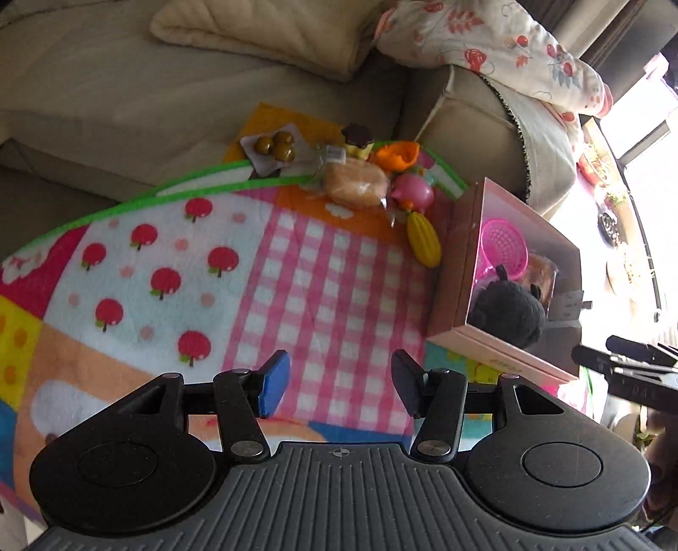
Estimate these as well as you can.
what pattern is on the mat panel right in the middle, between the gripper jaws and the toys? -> It has a pink and white gingham check.
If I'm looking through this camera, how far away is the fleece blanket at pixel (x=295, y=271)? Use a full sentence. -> The estimated depth of the fleece blanket at pixel (x=295, y=271) from the camera is 312 millimetres.
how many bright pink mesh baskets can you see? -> just one
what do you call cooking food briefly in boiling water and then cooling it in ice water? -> blanching
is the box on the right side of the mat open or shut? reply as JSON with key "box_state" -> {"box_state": "open"}
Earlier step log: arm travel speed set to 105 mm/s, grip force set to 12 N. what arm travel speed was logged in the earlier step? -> 105 mm/s
